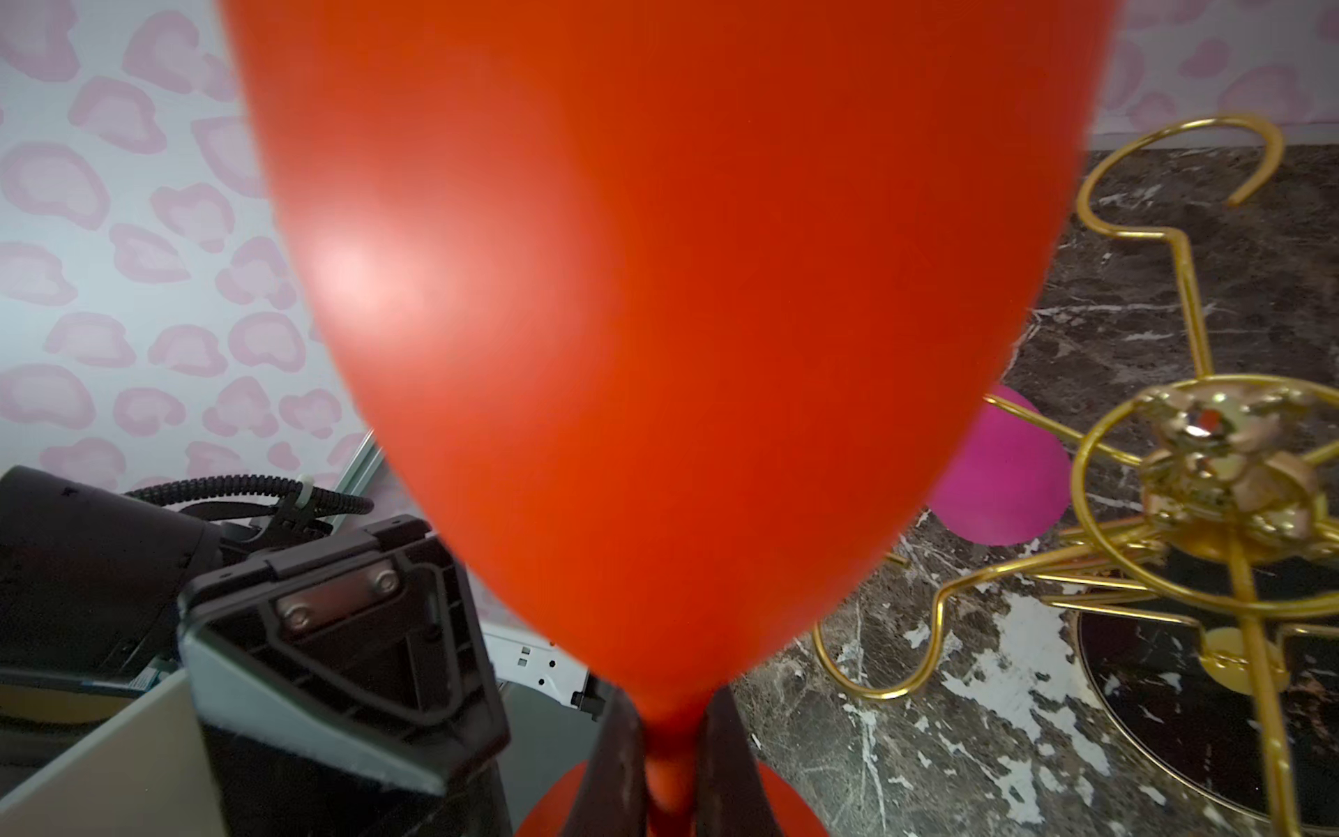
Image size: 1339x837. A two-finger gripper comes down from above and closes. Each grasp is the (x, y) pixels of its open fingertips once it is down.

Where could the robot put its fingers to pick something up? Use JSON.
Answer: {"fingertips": [[902, 654], [971, 630]]}

